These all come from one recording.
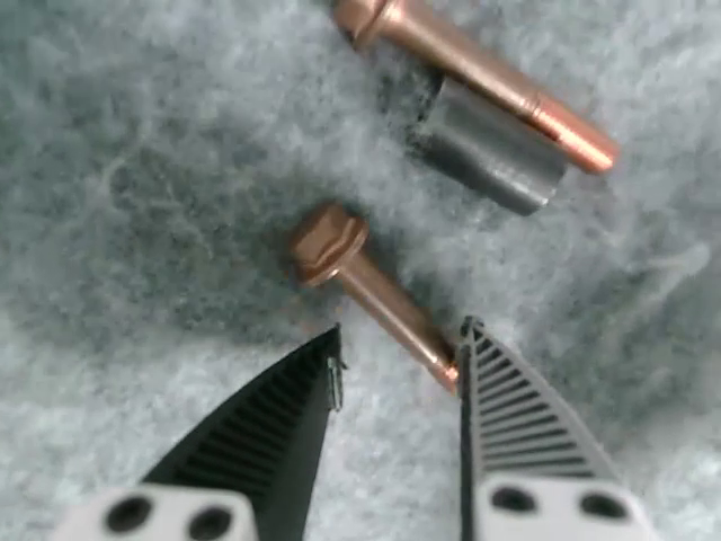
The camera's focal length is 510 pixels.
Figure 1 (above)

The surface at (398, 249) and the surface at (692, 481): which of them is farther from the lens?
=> surface at (692, 481)
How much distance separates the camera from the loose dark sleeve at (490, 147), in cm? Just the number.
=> 10.8
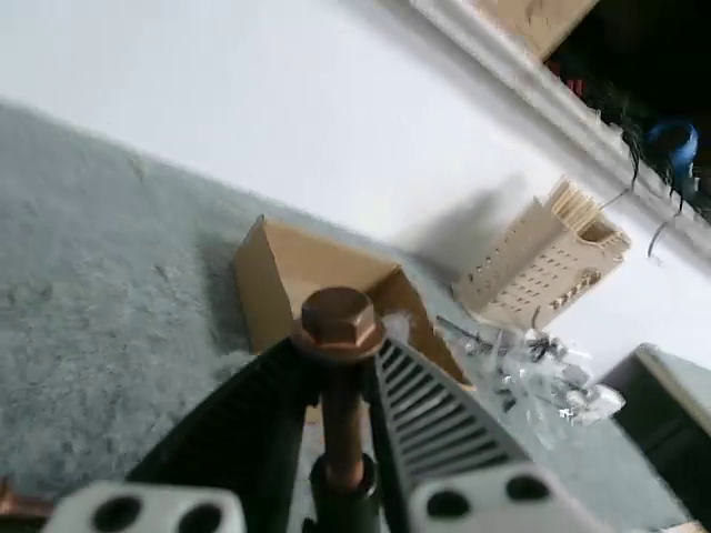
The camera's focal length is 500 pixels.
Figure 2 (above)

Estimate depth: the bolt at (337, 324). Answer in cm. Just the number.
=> 11.6
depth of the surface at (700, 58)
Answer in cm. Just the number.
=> 83.4
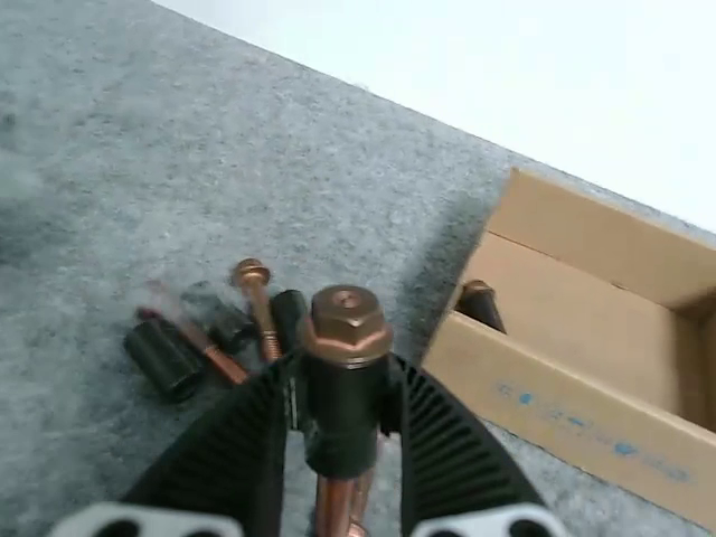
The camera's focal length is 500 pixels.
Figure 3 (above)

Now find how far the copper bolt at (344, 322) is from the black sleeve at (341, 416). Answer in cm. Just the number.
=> 2.3
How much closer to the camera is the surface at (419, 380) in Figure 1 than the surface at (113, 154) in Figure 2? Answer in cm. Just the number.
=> 28.2
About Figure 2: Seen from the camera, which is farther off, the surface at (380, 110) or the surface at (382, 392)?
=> surface at (380, 110)
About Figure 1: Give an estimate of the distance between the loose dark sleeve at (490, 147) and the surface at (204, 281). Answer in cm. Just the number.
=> 7.0
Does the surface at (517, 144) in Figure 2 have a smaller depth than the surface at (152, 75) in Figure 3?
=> No.
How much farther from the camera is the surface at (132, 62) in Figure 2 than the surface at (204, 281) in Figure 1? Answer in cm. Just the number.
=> 28.2
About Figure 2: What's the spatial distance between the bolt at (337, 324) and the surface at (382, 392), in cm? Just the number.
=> 1.9
